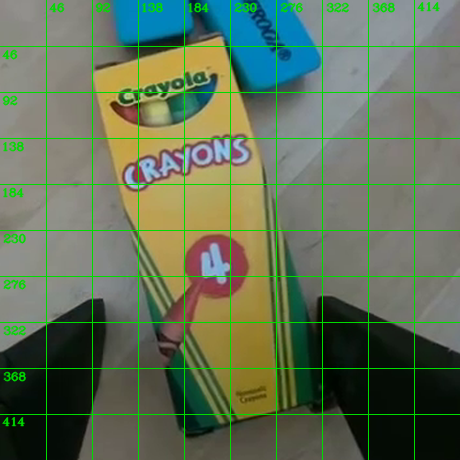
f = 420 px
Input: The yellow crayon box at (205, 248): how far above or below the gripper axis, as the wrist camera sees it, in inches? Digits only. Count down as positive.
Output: -0.9
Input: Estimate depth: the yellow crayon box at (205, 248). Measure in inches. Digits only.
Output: 3.6
